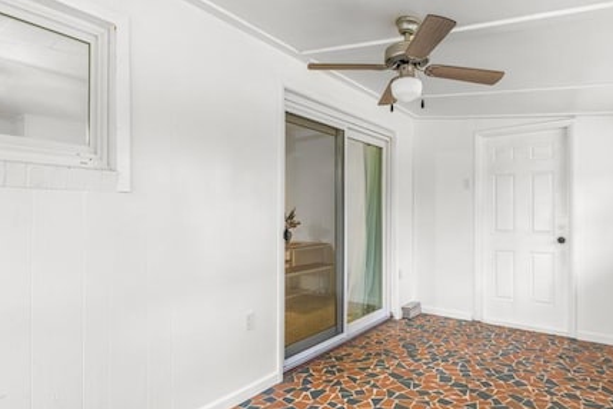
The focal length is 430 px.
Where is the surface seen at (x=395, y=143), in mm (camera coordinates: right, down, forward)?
(979, -662, 4633)

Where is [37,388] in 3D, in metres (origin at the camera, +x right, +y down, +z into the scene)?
(-1.09, 0.75, 1.79)

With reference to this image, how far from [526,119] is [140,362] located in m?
4.14

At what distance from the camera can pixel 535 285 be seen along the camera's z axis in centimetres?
430

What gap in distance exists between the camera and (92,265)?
1956mm

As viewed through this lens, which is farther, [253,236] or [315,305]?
[315,305]

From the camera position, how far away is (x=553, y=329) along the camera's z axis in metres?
4.18

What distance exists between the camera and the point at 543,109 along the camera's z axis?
406cm

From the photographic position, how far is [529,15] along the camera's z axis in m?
2.25

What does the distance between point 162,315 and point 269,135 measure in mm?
1349

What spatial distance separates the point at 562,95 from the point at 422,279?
97.3 inches

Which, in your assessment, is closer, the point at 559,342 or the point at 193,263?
the point at 193,263

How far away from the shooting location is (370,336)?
4087mm

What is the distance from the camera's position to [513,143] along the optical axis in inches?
176

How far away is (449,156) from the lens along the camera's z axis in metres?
4.80

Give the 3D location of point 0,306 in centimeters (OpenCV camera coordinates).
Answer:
(-116, 39, 169)

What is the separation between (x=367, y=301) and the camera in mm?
4435

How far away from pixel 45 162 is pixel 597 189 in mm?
4412

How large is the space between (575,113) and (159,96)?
383 centimetres

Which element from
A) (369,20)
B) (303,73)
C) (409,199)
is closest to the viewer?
(369,20)

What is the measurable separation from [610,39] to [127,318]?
311 centimetres

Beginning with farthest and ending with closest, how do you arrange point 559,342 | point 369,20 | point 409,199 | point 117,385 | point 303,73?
point 409,199
point 559,342
point 303,73
point 369,20
point 117,385

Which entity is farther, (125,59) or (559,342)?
(559,342)
